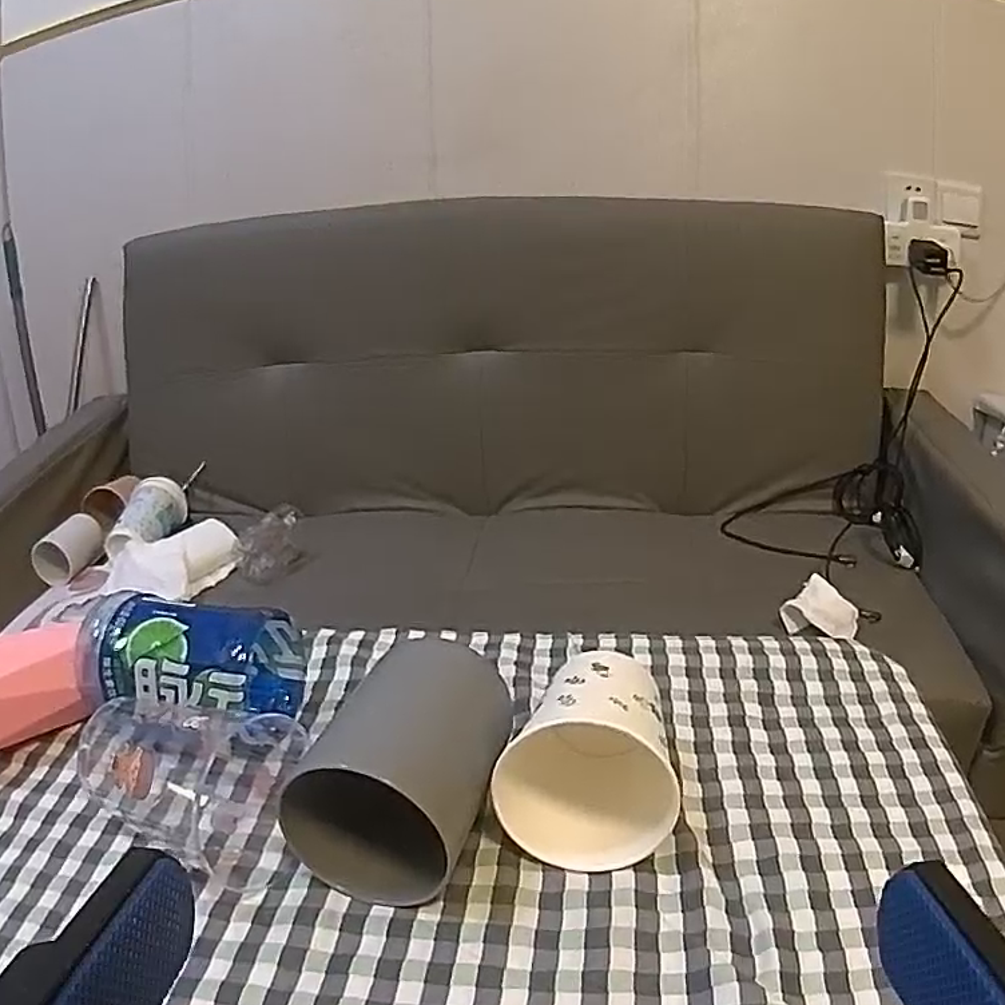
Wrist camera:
Q: Is the grey cup near column 432, row 710 less than 0.032 m wide from edge to edge?
A: no
Q: Which horizontal direction does the white paper cup near column 588, row 794 take toward the grey cup near column 432, row 710 in this image, right or left?
A: left
